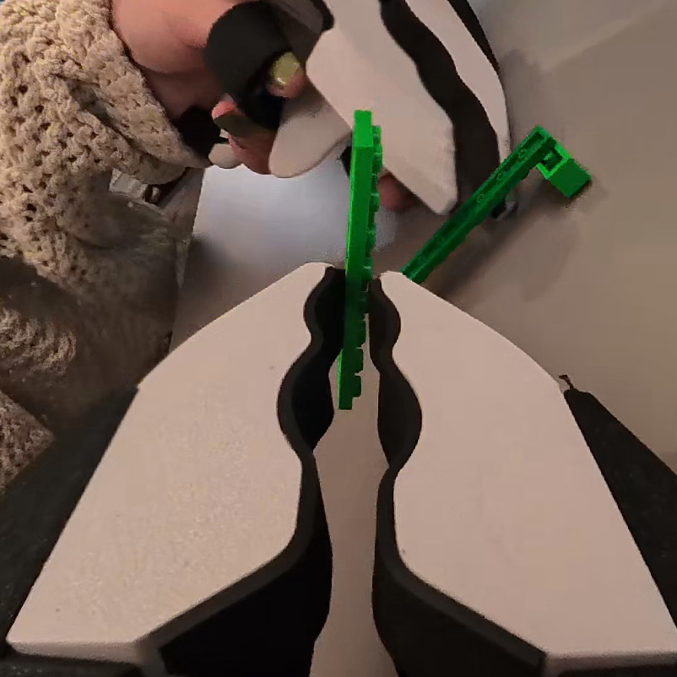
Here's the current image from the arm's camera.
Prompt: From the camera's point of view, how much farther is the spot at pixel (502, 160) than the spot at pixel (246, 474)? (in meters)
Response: 0.109m

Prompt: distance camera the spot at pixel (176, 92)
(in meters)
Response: 0.272m

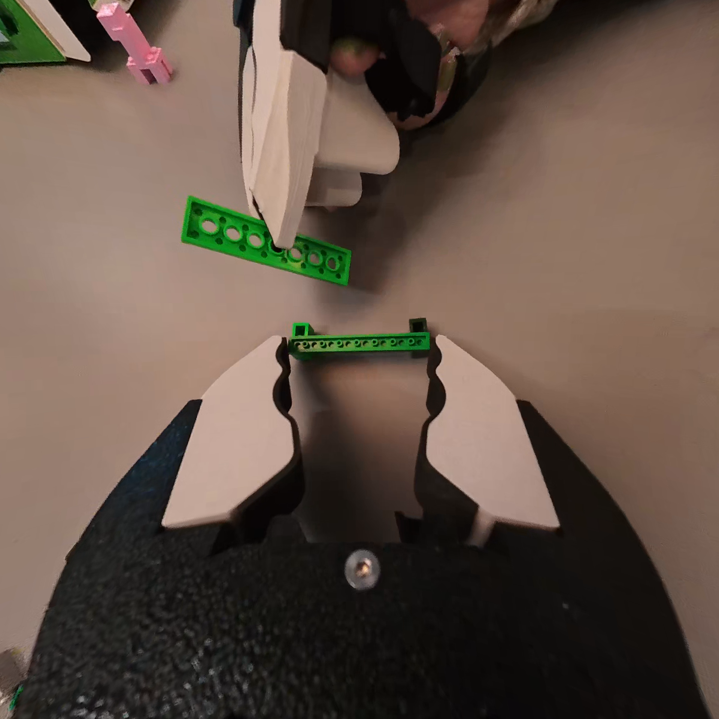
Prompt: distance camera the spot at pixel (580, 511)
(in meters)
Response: 0.062m

